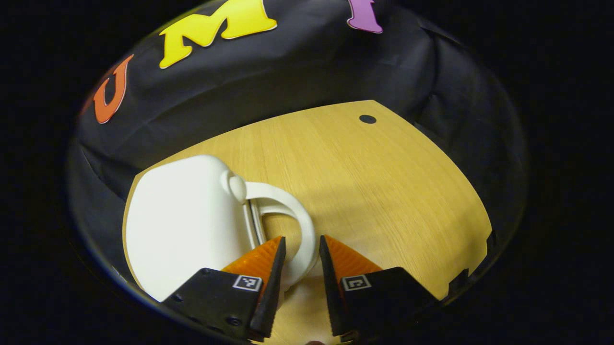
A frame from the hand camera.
point column 281, row 155 or the wooden counter at column 383, row 192 nearer to camera
=> wooden counter at column 383, row 192
quick q: point column 320, row 203 under 50 cm from the cam?
=> yep
Give the depth of point column 415, row 138 relative to the camera. I need it in centimeters. Number only.
=> 37.5
If you stretched a string from point column 281, row 155 straight to the wooden counter at column 383, row 192, how long would it be? I need it in centimeters. Number only.
=> 24.8
What's the depth of point column 395, row 127 in this frame? I need it in centimeters. Number only.
=> 41.1
What's the straight distance from point column 415, row 138 over to point column 424, row 220? I need it in centimeters. Number only.
=> 29.4
Is point column 424, row 220 less than 10 cm from the camera?
=> nope
